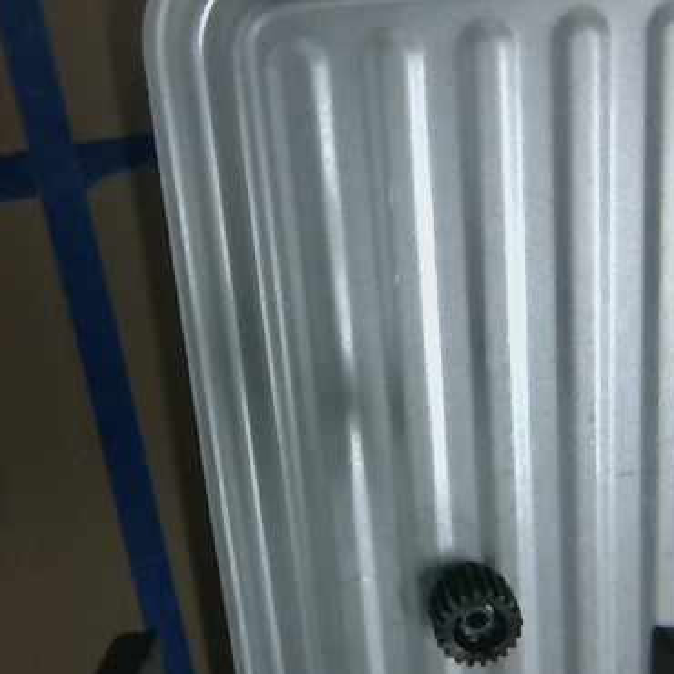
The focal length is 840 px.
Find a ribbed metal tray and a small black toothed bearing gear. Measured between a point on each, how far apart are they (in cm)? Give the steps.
Ribbed metal tray: pixel (543, 206), depth ≈ 18.5 cm
Small black toothed bearing gear: pixel (474, 612), depth ≈ 20.5 cm
Difference across the image ≈ 9.7 cm
Depth difference = 20.5 - 18.5 = 2.0 cm
Straight-line distance = √(difference across the image² + depth difference²) = √(9.7² + 2.0²) = 9.9 cm
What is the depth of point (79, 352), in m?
0.19
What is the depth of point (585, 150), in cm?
18.2
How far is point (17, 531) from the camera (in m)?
0.20
